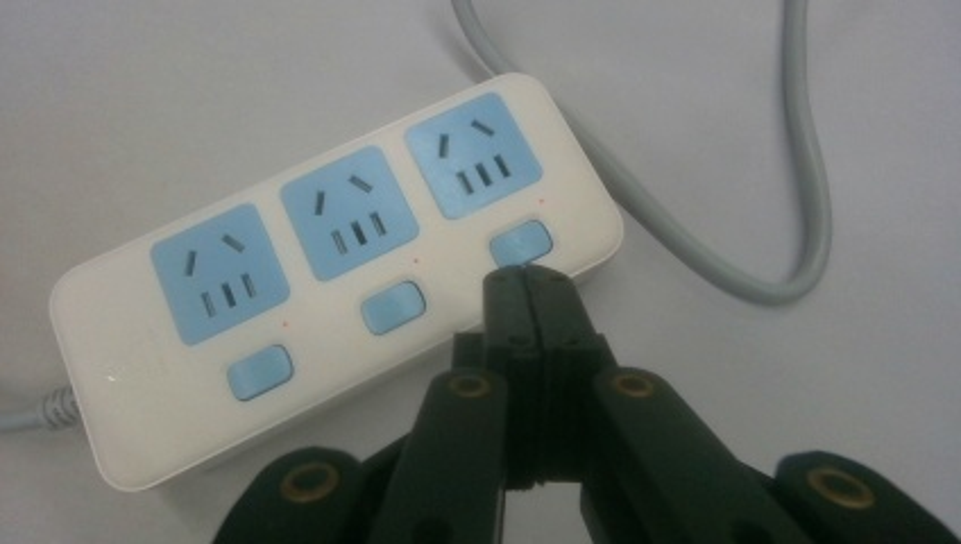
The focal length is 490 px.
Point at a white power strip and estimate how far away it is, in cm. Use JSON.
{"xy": [329, 273], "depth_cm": 14.6}
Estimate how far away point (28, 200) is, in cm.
18.1
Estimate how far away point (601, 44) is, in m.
0.196
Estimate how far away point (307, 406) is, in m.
0.139
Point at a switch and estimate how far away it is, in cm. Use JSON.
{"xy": [520, 243], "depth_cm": 14.8}
